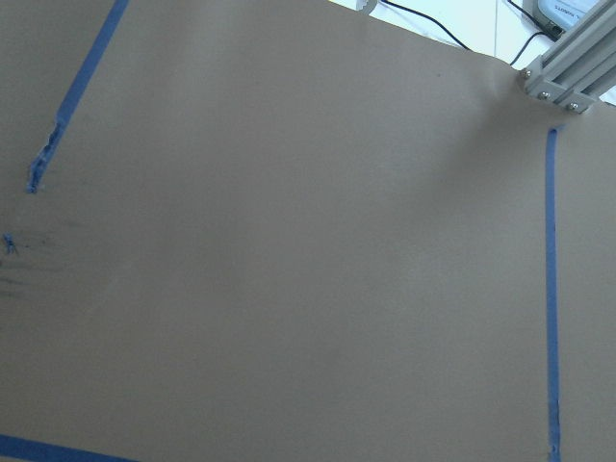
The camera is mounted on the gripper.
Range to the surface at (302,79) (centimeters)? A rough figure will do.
38 centimeters
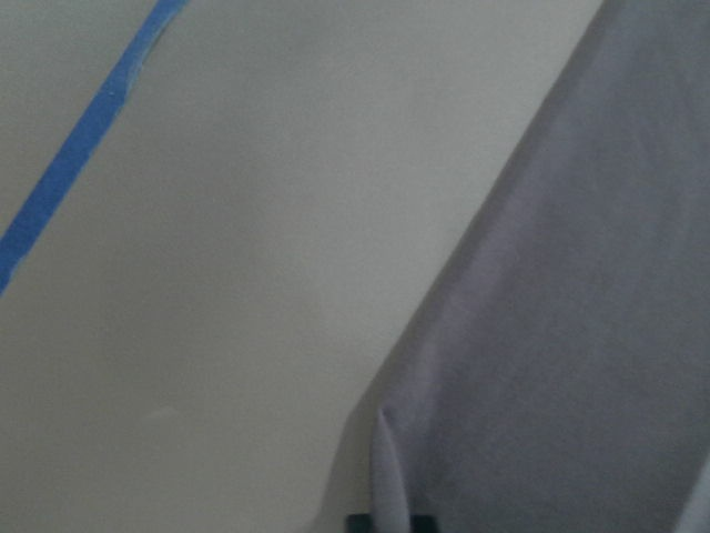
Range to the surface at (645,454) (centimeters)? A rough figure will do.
17 centimeters
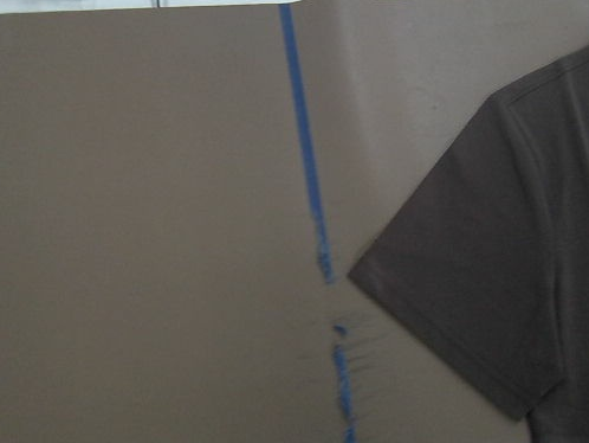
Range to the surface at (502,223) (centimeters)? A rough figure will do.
46 centimeters
